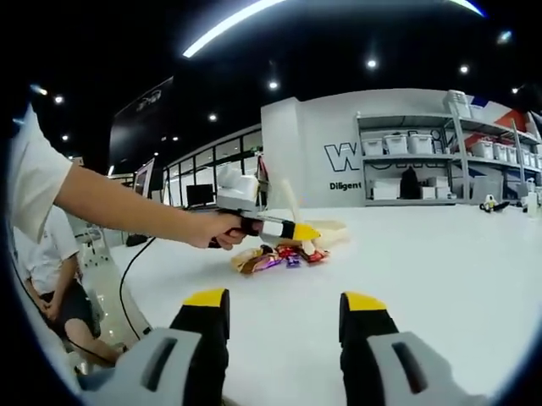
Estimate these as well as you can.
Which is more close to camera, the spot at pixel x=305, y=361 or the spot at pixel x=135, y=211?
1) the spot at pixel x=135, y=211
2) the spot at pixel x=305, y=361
2
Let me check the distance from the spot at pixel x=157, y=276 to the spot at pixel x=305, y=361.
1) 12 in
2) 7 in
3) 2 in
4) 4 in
1
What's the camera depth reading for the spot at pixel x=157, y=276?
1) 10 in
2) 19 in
1
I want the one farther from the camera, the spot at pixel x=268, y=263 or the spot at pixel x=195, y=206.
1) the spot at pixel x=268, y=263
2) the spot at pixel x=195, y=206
2
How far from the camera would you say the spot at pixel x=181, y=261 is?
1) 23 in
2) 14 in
2
